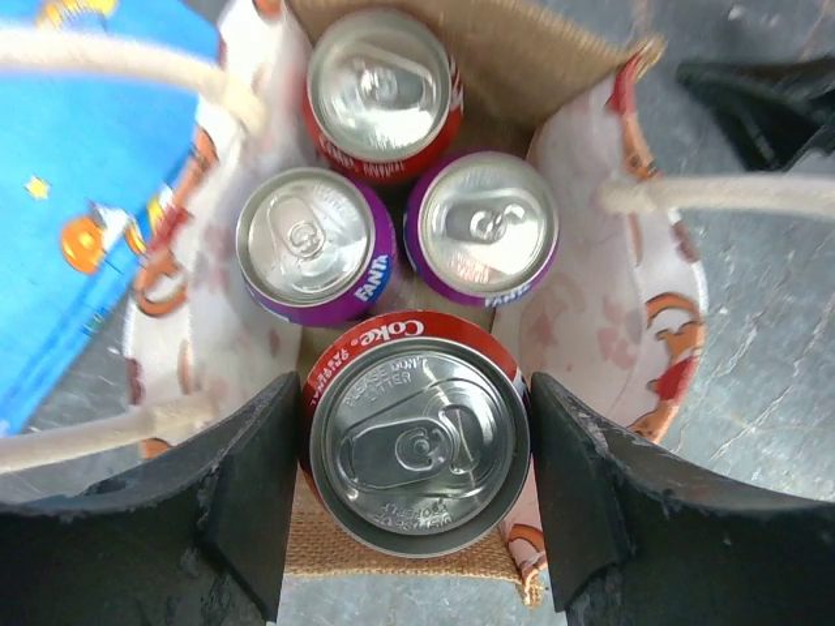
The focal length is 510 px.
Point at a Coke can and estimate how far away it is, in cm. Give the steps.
Pixel: (384, 98)
Edge pixels: (323, 34), (436, 158)
Span in the image = sqrt((436 - 323)**2 + (158 - 34)**2) = 168 px
True span ~ 6.1 cm
Distance = focal length * true span / span in the image = 510 * 6.1 / 168 = 18.5 cm
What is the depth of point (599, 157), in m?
0.184
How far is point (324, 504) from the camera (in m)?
0.126
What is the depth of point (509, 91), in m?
0.223
